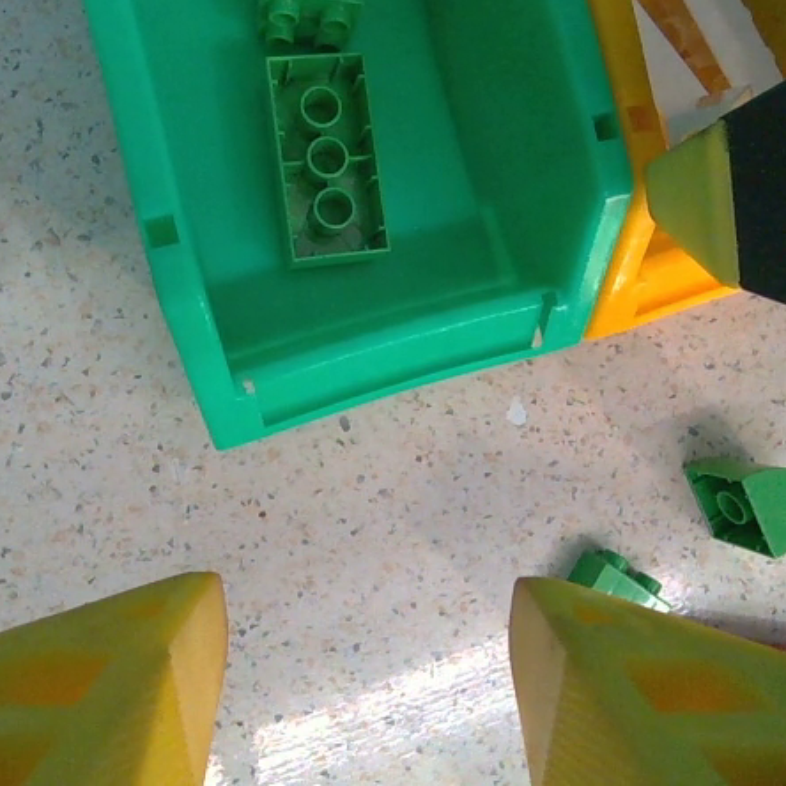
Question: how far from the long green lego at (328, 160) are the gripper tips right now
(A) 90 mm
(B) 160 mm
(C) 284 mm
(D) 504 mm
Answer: B

